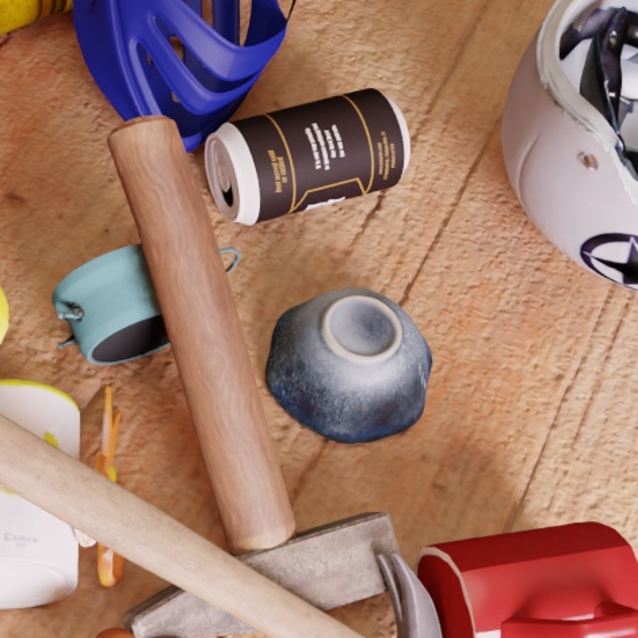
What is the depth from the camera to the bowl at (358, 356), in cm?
78.2
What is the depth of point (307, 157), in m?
0.821
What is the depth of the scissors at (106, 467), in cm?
71.6
